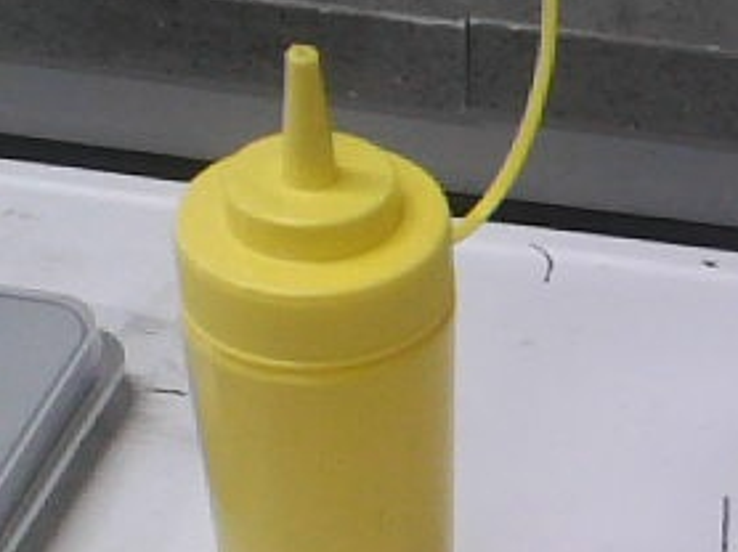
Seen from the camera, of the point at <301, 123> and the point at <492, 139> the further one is the point at <492, 139>.
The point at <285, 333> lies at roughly 27.7 centimeters from the camera.
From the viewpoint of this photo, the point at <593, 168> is 55.7 centimeters away.
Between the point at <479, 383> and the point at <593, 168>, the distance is 12.1 centimeters.
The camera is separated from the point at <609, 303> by 52.8 centimeters.
